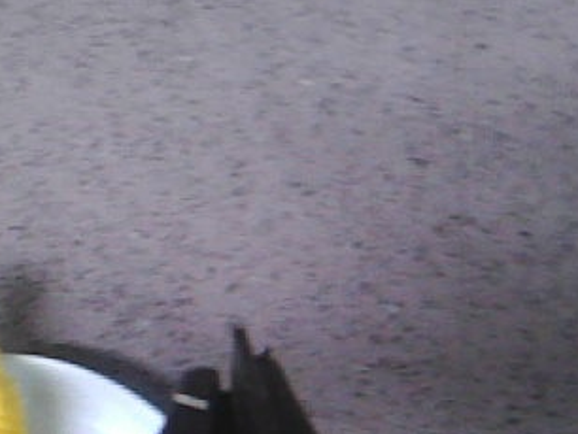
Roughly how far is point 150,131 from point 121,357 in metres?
0.079

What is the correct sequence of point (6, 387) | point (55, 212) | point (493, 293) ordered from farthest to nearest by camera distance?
point (55, 212)
point (493, 293)
point (6, 387)

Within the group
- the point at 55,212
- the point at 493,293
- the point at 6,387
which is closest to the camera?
the point at 6,387

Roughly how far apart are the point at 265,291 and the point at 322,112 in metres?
0.065

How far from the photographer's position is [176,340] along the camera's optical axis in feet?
0.999

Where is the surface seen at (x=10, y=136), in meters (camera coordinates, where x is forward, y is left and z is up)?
(0.328, 0.100, 0.029)

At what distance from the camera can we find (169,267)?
0.311 metres

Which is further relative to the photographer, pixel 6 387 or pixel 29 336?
pixel 29 336

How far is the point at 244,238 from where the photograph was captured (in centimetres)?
31.1

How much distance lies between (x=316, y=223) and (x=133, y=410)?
0.278ft

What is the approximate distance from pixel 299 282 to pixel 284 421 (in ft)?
0.684

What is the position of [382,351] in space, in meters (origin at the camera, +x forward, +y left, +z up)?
(0.298, -0.029, -0.042)

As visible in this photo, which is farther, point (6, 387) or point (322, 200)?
point (322, 200)

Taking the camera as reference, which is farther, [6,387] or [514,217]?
[514,217]

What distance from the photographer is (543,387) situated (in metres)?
0.291

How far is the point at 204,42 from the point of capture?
0.330 m

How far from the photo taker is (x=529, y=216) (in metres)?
0.304

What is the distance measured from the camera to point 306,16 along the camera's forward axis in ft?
1.076

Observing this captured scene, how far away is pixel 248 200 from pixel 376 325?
5.9cm

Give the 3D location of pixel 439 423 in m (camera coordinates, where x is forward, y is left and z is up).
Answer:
(0.291, -0.045, -0.063)

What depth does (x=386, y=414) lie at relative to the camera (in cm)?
29.3

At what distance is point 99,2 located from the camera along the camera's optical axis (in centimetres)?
33.8

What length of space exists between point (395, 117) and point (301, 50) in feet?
0.136
